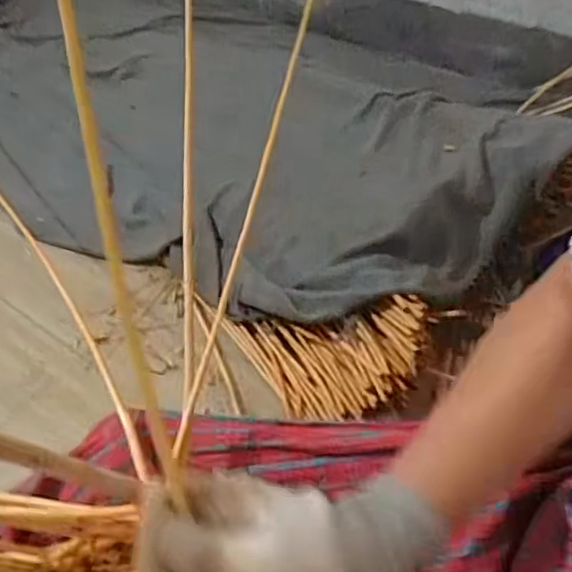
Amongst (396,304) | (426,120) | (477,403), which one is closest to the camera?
(477,403)

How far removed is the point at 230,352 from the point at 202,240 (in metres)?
0.22

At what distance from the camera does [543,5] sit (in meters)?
1.29

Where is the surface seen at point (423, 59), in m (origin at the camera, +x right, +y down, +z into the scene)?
(0.341, -0.564, 1.493)

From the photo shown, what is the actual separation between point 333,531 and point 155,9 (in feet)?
6.38

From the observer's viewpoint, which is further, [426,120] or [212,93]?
[212,93]

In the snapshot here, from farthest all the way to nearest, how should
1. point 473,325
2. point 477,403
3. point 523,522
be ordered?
point 473,325 > point 523,522 > point 477,403

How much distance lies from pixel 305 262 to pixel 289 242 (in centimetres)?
4.7

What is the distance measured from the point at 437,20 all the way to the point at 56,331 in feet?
3.65

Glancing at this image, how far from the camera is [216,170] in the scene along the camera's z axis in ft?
3.76

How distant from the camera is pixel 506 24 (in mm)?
1366

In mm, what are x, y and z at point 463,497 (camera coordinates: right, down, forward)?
(105, 126, 372)

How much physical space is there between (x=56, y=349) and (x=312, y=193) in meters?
0.52

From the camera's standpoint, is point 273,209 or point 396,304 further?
point 273,209

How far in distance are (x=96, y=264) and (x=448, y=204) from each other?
648 millimetres

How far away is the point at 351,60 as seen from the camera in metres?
1.54

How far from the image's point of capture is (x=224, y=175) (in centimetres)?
115.0

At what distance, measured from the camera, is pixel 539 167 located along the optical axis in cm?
103.5

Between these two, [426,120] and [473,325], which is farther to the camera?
[426,120]

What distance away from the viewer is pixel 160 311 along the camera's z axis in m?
1.06

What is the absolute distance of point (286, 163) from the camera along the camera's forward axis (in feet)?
3.62

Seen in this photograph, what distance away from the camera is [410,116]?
1.19 meters

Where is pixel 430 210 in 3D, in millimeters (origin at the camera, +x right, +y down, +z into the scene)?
(236, -125, 996)
